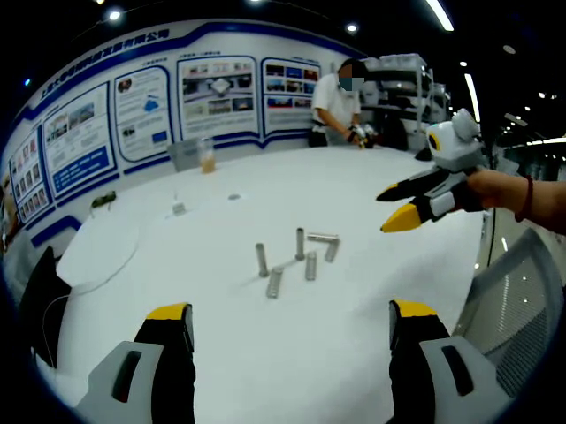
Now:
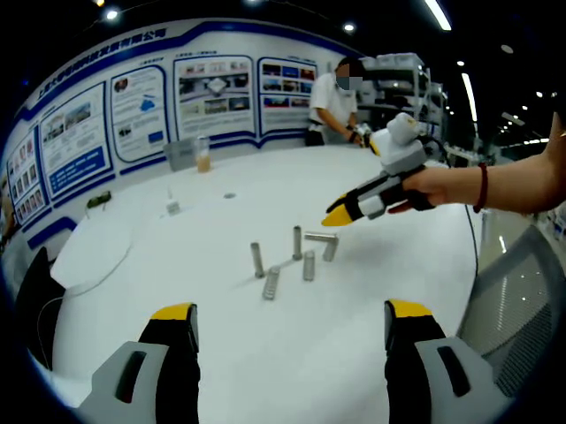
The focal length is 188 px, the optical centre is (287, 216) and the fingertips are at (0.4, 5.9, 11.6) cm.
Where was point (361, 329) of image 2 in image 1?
[361, 328]
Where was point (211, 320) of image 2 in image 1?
[216, 317]
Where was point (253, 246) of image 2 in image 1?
[258, 246]
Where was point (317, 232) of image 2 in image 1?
[320, 233]
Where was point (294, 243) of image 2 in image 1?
[297, 244]
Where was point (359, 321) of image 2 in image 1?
[360, 320]
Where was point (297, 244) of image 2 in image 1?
[300, 245]
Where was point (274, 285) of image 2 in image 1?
[277, 284]
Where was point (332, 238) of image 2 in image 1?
[333, 239]
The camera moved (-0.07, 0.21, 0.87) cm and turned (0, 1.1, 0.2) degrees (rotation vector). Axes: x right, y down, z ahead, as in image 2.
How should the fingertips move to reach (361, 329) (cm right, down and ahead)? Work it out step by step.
In image 1: (361, 328)
Lens distortion: too large to triangulate
Depth by eye ≈ 18.1 cm
Right of the camera ≈ 8.8 cm
Down from the camera ≈ 13.3 cm
From the fingertips = (right, down, depth) − fingertips = (8.8, 13.3, 18.1) − (0.4, 5.9, 11.6) = (8.4, 7.4, 6.5) cm
Would the fingertips close on that exact spot? no
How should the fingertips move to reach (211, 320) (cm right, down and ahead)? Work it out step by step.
In image 1: (216, 317)
Lens distortion: too large to triangulate
Depth by eye ≈ 19.7 cm
Right of the camera ≈ -9.5 cm
Down from the camera ≈ 13.1 cm
From the fingertips = (right, down, depth) − fingertips = (-9.5, 13.1, 19.7) − (0.4, 5.9, 11.6) = (-9.9, 7.2, 8.1) cm
Would the fingertips close on that exact spot? no
